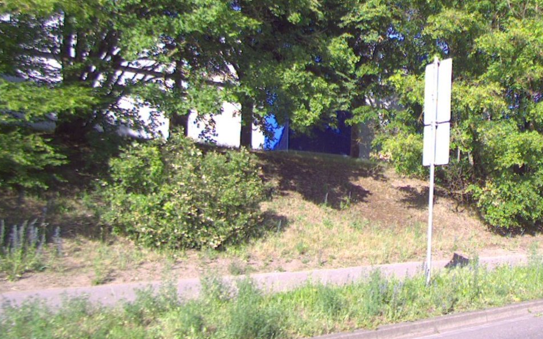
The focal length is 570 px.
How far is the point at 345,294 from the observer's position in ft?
24.3

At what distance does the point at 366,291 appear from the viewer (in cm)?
717

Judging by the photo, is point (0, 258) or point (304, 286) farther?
point (0, 258)

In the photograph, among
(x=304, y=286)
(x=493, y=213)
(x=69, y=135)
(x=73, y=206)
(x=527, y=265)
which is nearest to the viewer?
(x=304, y=286)

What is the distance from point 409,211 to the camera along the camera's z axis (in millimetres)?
15855

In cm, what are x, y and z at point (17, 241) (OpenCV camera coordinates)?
(-352, 100, 855)

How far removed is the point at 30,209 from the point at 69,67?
15.0 ft

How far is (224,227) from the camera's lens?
1094 cm

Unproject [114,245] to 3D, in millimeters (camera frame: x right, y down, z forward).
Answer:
(-2663, 1276, 10210)

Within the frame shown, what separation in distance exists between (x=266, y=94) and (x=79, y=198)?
4.35m

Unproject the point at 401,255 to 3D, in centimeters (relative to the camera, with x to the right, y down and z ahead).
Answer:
(288, 181, 1215)

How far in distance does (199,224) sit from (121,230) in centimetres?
136

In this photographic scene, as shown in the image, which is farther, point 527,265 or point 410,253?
point 410,253

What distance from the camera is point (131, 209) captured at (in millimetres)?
10707

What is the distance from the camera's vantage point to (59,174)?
12335 mm

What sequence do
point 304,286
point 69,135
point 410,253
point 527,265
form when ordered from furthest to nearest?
point 69,135 > point 410,253 > point 527,265 > point 304,286

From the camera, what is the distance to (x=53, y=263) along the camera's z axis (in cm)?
913

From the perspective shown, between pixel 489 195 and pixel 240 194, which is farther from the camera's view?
pixel 489 195

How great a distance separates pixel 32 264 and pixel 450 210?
12245 mm

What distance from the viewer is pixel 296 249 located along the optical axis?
1152 centimetres

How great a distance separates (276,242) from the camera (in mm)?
11558

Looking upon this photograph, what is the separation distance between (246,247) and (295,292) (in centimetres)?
334

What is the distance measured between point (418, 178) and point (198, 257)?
10950 mm
